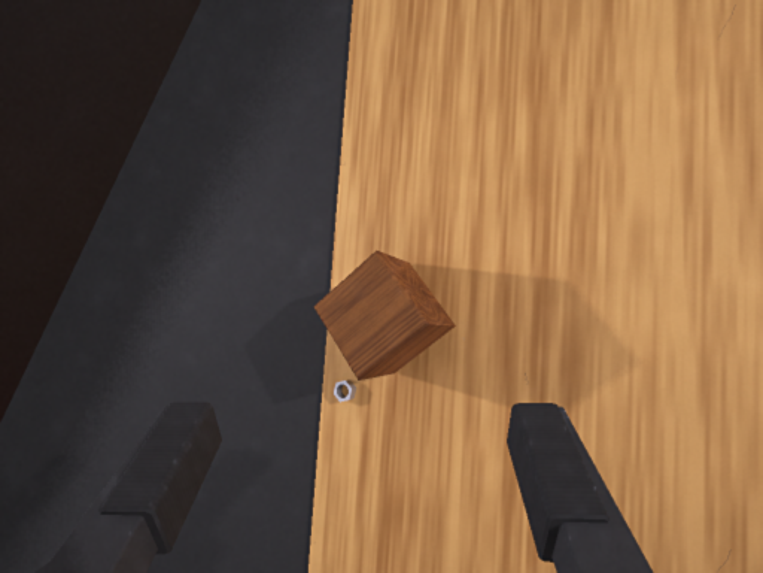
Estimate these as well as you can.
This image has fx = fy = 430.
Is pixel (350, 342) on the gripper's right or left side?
left
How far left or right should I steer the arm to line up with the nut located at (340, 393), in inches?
0.8 inches to the left
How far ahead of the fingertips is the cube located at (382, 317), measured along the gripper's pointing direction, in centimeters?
7.0 centimeters
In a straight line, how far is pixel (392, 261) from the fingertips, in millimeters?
93 millimeters
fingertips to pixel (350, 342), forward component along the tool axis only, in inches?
2.7 inches
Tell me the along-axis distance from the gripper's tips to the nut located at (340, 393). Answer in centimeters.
9.1 centimeters
